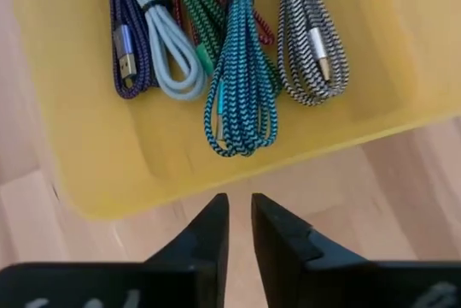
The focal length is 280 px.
the metal-tipped plug near (122, 37) lateral side vs the fingertips	left
the yellow tray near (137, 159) left-right relation to gripper	left
up/down move to align with the metal-tipped plug near (122, 37) (tool frame)	up by 2.5 in
